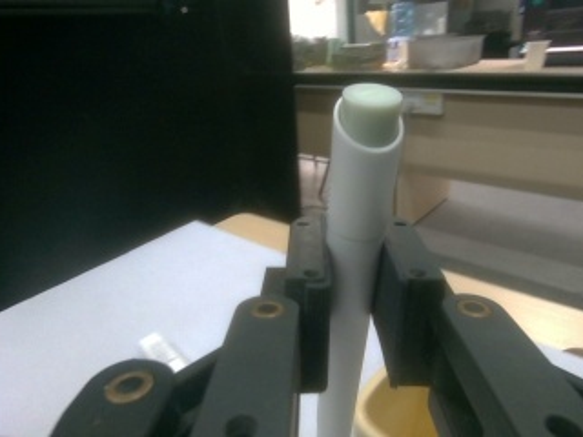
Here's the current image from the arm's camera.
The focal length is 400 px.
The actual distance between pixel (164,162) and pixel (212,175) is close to 0.18 m.
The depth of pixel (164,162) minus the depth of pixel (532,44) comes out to -0.25 m.
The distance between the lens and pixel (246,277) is 0.49 m.
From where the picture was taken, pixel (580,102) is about 1.25 m away.
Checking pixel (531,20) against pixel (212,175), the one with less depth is pixel (212,175).
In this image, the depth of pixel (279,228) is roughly 0.64 m.
